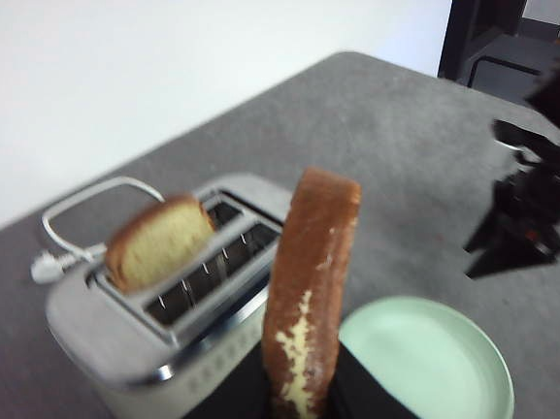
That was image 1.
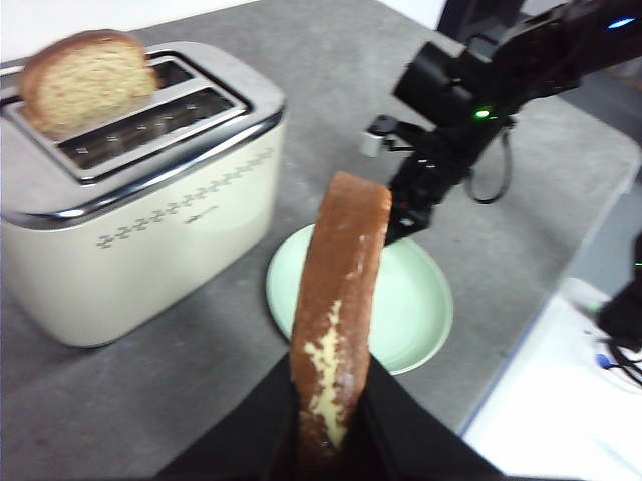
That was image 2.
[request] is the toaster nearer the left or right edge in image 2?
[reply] Left.
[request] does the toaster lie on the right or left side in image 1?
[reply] Left.
